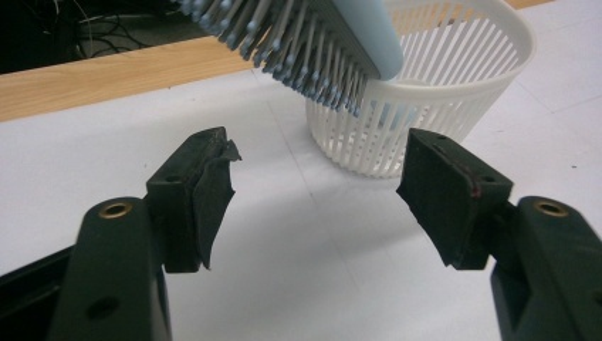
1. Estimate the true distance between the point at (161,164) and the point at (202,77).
~4.9 in
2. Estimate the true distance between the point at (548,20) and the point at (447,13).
~9.9 in
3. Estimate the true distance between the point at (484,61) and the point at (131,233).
~9.8 in
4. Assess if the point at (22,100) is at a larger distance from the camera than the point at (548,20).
No
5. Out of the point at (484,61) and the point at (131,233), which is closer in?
The point at (131,233)
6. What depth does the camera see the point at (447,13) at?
~8.8 in
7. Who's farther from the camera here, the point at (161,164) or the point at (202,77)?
The point at (202,77)
